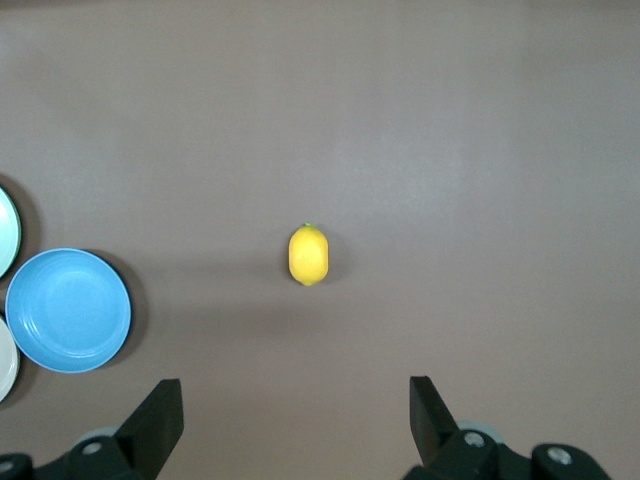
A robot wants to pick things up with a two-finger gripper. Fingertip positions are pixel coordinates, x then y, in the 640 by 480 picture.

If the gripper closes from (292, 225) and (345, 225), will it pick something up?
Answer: No

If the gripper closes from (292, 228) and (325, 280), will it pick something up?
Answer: Yes

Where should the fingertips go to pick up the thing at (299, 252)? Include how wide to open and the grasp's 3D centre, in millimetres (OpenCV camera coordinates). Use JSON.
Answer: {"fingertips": [[283, 255], [335, 255]], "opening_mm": 76, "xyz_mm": [-20, 20, 568]}

